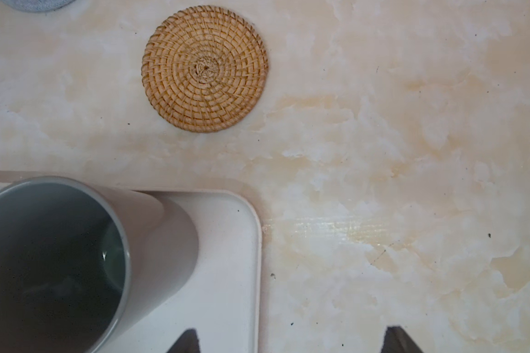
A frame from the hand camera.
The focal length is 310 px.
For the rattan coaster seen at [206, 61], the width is 0.11 metres.
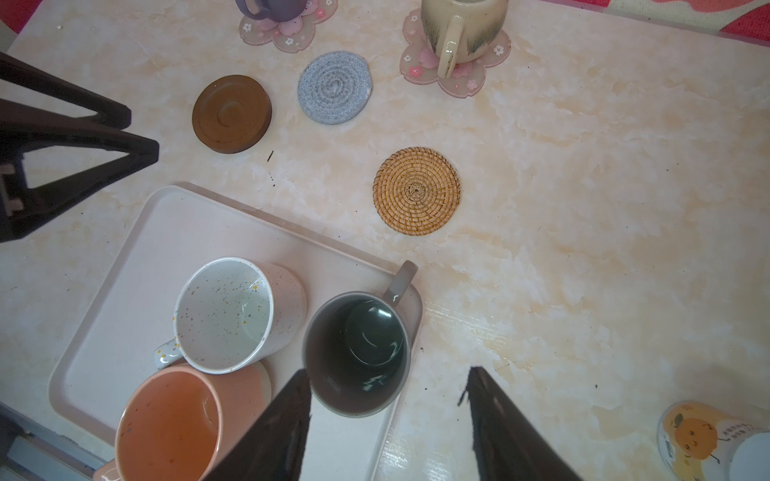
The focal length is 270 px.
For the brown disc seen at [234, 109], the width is 0.11 metres.
